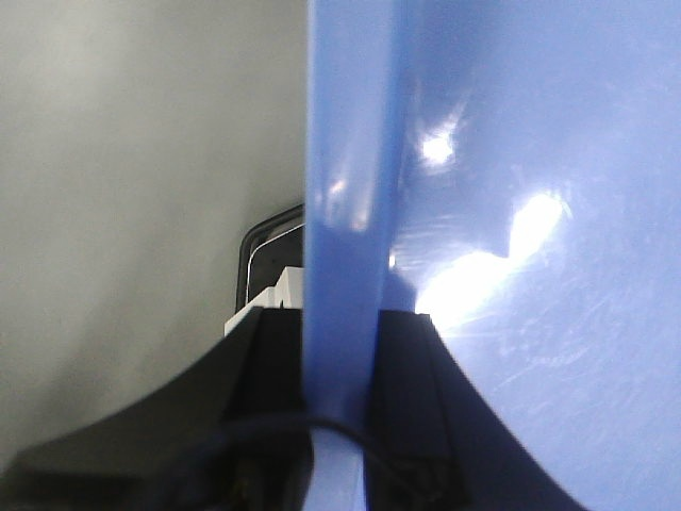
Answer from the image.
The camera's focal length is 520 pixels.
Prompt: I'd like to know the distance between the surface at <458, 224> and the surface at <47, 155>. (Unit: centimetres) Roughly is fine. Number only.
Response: 98

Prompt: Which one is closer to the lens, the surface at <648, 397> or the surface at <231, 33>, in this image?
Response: surface at <648, 397>

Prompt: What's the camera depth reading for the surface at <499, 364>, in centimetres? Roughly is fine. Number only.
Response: 18

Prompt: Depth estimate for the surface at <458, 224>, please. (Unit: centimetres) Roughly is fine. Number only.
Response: 15

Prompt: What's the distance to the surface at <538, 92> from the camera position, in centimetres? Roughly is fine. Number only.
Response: 15

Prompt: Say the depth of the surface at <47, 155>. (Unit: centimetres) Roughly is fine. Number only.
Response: 96

